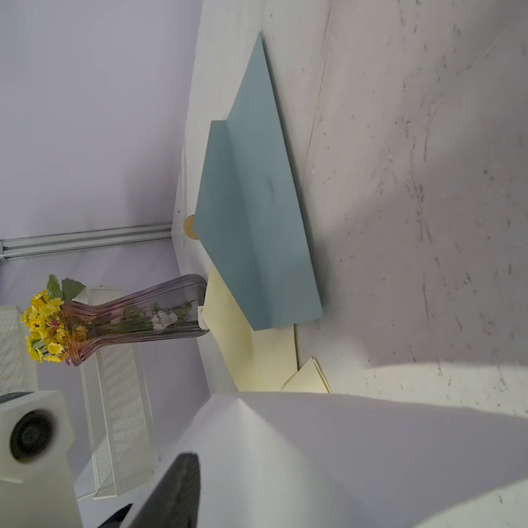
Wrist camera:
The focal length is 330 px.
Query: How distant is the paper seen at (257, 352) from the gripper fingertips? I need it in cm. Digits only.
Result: 30.8
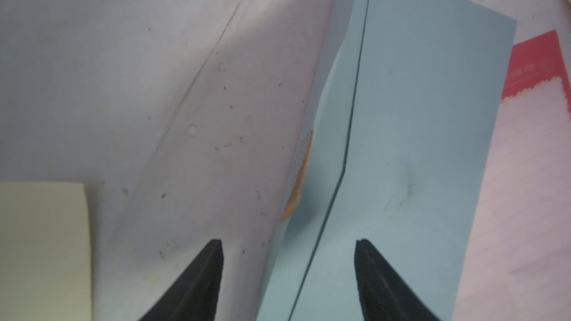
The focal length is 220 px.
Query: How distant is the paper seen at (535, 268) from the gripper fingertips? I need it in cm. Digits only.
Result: 17.2
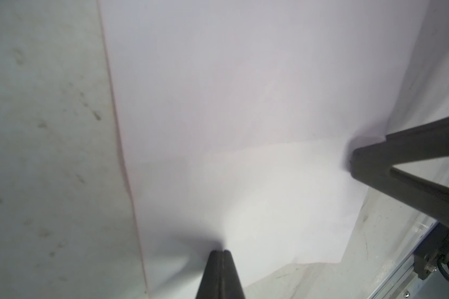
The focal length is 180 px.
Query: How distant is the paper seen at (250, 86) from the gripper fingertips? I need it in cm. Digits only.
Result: 8.2
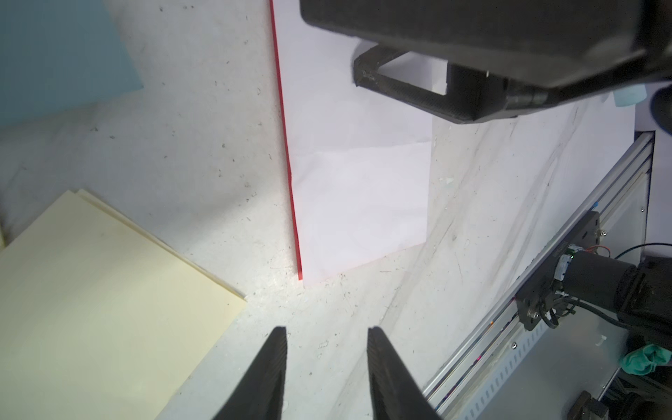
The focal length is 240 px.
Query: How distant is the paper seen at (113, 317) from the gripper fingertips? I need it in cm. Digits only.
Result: 12.2
